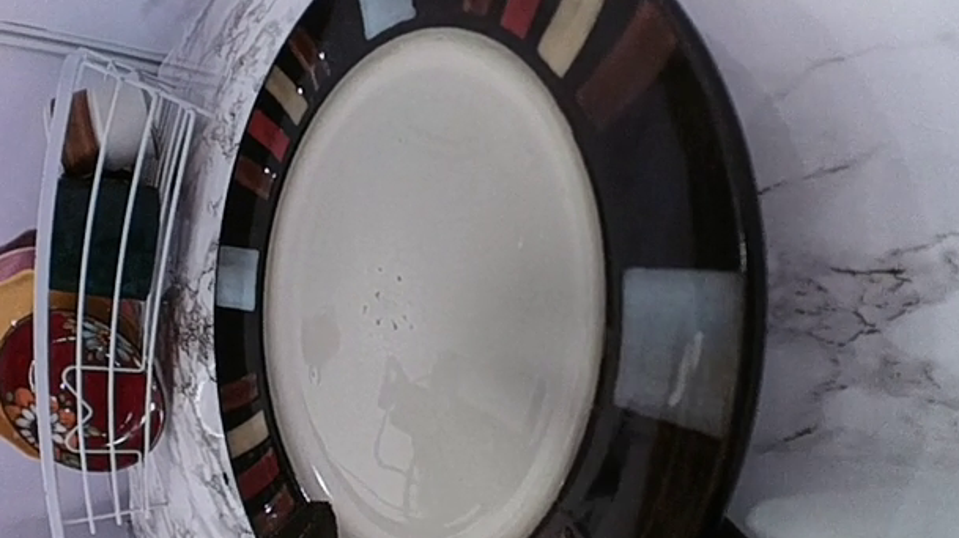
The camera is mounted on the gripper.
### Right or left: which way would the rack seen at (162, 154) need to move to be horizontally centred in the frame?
right

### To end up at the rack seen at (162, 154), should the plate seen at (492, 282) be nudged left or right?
left

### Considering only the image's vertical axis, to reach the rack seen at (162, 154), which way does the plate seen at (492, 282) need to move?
up

